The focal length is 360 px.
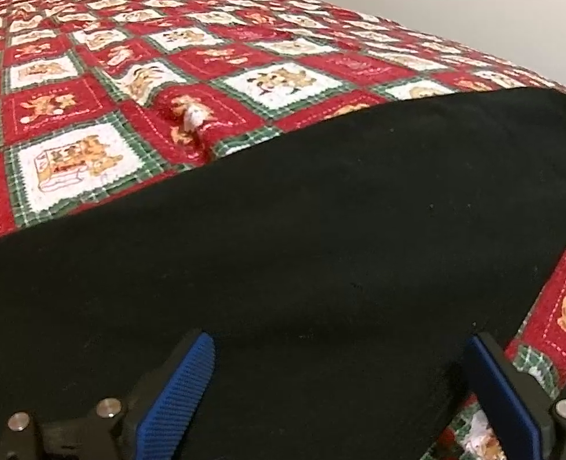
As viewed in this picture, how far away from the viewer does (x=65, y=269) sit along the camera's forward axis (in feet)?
0.350

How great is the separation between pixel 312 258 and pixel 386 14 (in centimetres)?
149.7

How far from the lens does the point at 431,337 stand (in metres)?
0.116

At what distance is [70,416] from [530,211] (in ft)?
0.767

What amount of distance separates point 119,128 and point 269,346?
0.571ft

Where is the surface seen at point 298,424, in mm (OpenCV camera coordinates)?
(3, 55, 90)

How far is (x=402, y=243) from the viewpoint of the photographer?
142mm

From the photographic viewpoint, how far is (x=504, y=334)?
0.400ft

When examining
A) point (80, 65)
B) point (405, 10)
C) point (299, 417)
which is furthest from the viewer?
point (405, 10)

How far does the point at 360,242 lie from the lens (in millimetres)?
140

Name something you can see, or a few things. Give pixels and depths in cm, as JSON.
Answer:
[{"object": "bed", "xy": [76, 87], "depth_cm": 24.0}]

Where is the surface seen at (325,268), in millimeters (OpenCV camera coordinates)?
(15, 14, 128)

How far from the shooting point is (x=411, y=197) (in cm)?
16.3

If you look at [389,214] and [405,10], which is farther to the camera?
[405,10]

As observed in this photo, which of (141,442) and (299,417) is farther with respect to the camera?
(299,417)

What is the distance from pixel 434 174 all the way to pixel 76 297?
174 millimetres

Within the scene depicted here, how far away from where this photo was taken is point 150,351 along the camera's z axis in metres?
0.098

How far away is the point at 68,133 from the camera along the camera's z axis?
0.640ft
